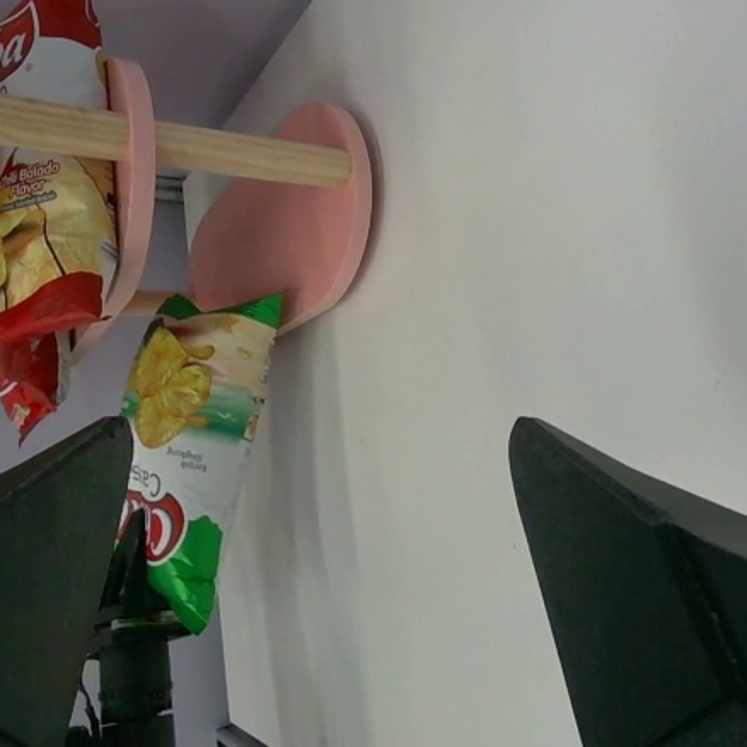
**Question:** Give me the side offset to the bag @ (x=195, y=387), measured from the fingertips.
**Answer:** left: 103 millimeters

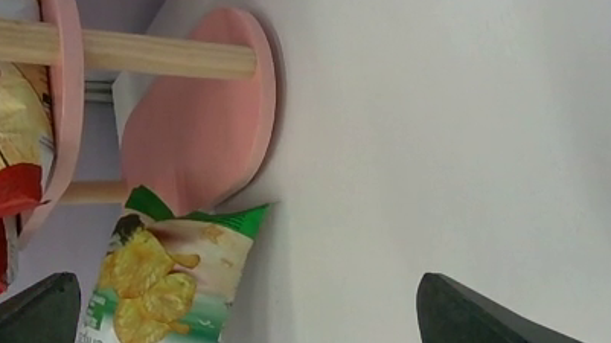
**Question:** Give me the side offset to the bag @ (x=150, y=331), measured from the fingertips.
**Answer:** left: 84 millimeters

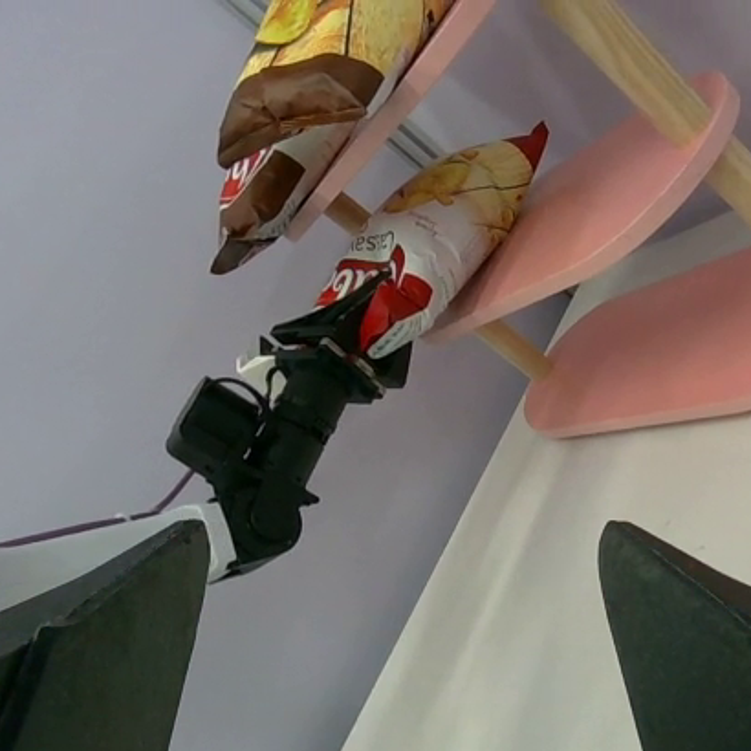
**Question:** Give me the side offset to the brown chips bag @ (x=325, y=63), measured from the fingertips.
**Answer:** left: 46 millimeters

